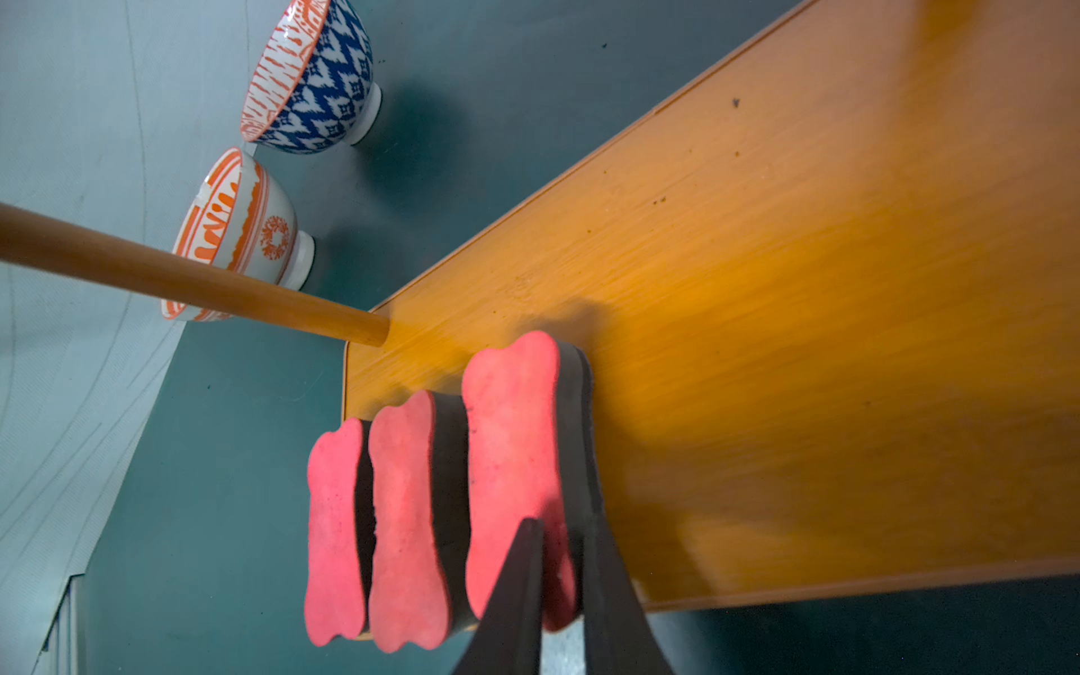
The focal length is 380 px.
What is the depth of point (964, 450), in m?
0.073
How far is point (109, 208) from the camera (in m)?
0.392
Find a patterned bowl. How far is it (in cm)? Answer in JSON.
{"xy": [242, 235], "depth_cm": 22.2}
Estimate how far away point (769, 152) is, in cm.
10.9
